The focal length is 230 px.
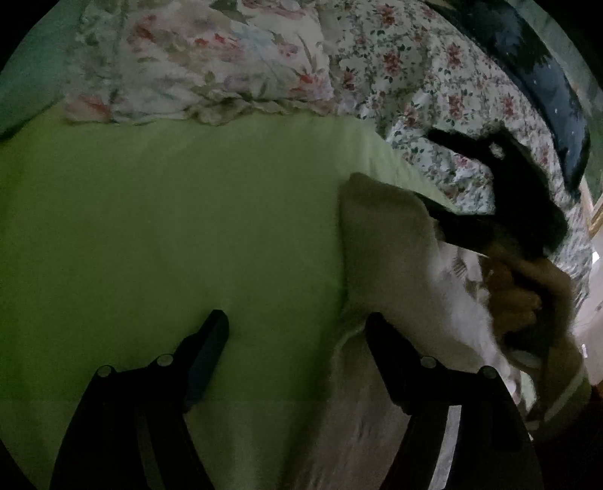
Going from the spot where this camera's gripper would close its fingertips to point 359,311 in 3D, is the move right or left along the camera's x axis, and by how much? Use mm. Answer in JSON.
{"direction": "right", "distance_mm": 41}

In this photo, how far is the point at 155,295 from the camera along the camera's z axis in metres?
0.105

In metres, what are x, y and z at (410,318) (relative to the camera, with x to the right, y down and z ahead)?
(0.075, 0.044, 0.136)

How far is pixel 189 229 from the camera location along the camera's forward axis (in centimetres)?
13.9

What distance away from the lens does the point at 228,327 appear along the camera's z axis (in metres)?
0.114

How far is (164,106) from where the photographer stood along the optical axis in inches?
7.08

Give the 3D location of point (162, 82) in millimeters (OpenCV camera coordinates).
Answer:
(-138, -174, 160)

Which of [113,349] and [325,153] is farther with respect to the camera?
[325,153]

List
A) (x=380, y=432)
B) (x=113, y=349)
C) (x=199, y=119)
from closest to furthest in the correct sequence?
(x=113, y=349), (x=380, y=432), (x=199, y=119)

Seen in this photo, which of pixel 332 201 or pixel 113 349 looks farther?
pixel 332 201

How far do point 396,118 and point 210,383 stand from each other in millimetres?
475

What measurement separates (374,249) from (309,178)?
0.336 feet

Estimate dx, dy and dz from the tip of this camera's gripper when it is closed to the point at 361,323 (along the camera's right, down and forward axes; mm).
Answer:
(41, 10, 8)

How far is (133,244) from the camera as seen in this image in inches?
4.43

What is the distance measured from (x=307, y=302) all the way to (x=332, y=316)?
0.064 feet

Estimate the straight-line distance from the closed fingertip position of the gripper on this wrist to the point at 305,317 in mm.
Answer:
13

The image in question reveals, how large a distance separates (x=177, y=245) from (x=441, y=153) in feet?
1.584

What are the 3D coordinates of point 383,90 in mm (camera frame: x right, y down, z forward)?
(164, -309, 344)

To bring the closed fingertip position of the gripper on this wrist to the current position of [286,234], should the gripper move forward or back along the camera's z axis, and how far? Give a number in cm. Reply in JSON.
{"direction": "forward", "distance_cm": 4.4}

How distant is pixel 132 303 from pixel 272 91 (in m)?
0.294

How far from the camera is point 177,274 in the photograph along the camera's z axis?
0.118 metres

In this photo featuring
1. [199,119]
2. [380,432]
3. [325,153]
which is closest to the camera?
[380,432]

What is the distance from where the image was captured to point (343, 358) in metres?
0.129

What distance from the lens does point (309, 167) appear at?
236mm

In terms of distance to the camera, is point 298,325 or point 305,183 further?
point 305,183

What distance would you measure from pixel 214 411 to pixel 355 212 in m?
0.184

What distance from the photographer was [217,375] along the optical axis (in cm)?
9.8
